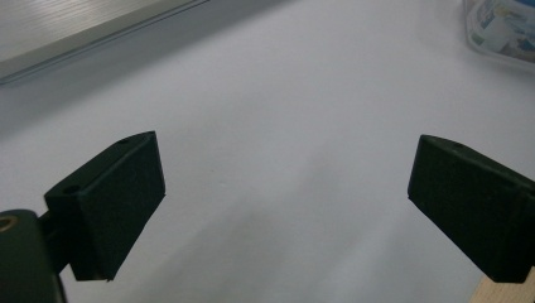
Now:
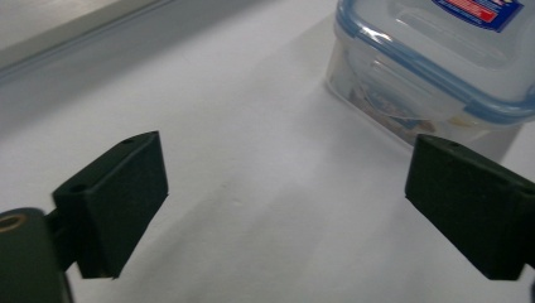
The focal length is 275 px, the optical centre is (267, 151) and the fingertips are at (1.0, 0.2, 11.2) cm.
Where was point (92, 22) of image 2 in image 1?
[100, 32]
